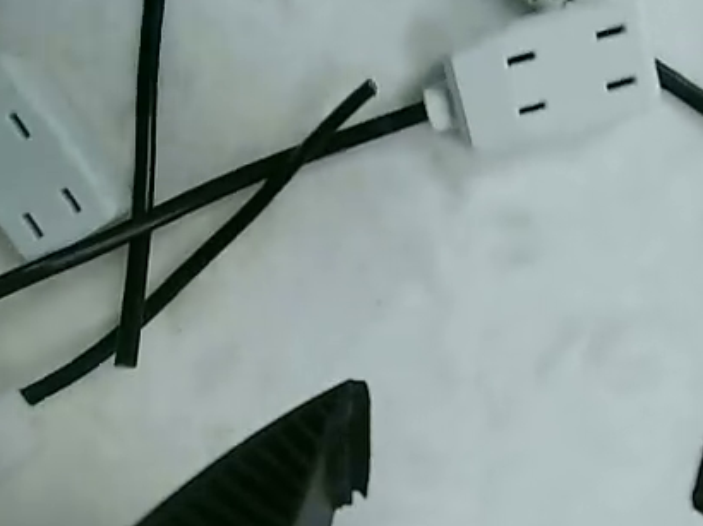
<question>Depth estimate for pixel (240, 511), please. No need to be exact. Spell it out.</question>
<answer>One hundred millimetres.</answer>
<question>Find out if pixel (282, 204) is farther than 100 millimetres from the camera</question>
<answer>Yep.</answer>
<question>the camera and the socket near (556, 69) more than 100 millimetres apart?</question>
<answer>Yep.</answer>
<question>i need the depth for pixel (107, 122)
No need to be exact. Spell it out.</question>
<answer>Two hundred eighteen millimetres.</answer>
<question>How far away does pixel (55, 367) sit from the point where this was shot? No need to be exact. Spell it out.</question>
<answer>Two hundred thirty-seven millimetres.</answer>
